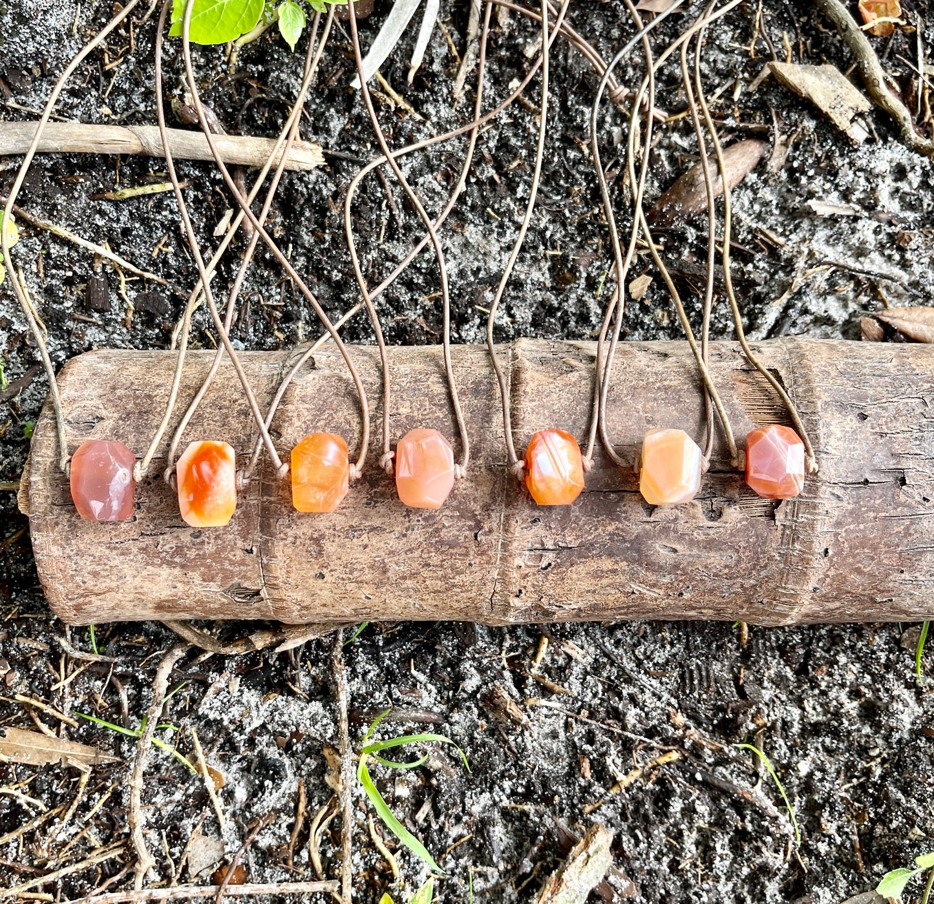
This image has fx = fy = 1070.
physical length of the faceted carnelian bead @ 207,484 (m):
0.02
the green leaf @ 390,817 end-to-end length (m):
0.03
